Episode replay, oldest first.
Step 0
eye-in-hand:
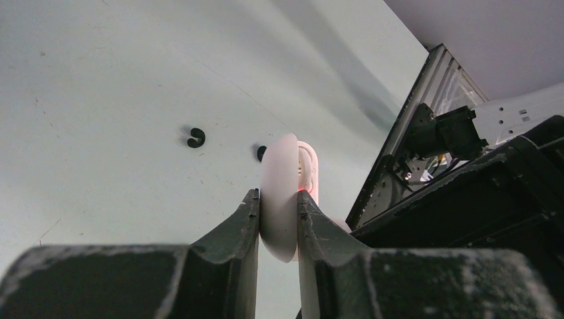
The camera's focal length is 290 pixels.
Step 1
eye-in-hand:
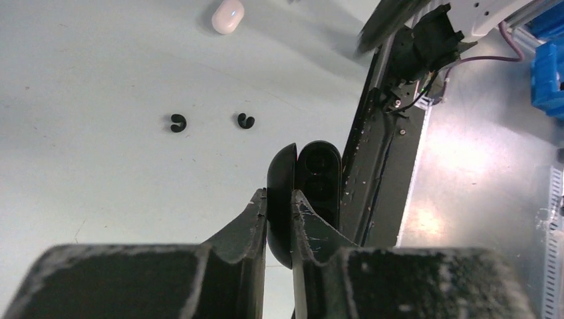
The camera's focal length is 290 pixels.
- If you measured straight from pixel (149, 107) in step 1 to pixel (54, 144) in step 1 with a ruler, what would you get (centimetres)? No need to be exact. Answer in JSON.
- {"estimate_cm": 13}
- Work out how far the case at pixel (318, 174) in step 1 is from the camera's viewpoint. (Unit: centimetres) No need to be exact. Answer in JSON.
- {"estimate_cm": 16}
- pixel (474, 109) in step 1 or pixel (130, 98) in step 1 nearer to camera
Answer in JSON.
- {"estimate": "pixel (130, 98) in step 1"}
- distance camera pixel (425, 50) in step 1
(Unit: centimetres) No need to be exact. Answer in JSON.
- {"estimate_cm": 46}
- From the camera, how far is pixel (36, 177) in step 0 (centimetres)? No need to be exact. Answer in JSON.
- {"estimate_cm": 30}
